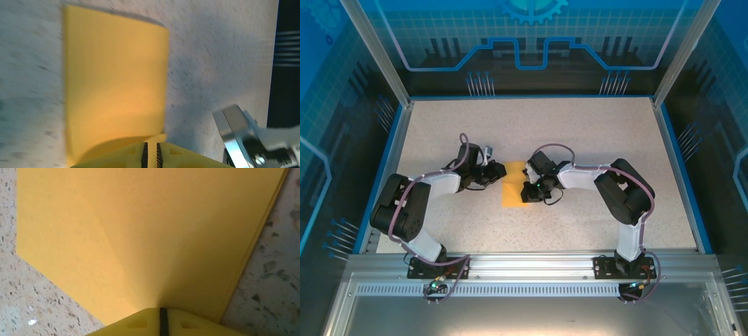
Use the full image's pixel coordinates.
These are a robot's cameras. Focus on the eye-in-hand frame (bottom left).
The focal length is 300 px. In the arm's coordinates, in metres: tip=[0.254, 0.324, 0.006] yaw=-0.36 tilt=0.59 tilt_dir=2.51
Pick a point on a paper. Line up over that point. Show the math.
Paper: pixel (144, 182)
Where the gripper would land: (166, 322)
Gap right in the picture ≈ -0.006 m
Gap up in the picture ≈ 0.045 m
Picture right, in the arm's axes = (cos(yaw), sin(yaw)) = (cos(-0.36), sin(-0.36)) = (0.936, -0.352)
Picture up, in the arm's axes = (-sin(yaw), cos(yaw)) = (0.352, 0.936)
Move = gap right × picture right + gap up × picture up = -0.006 × (0.936, -0.352) + 0.045 × (0.352, 0.936) = (0.010, 0.044) m
New position = tip + move = (0.254, 0.324) + (0.010, 0.044) = (0.264, 0.368) m
Distance to move = √(0.010² + 0.044²) = 0.045 m
Lined up to begin with (within 0.02 m)? 0.045 ≥ 0.02, so no
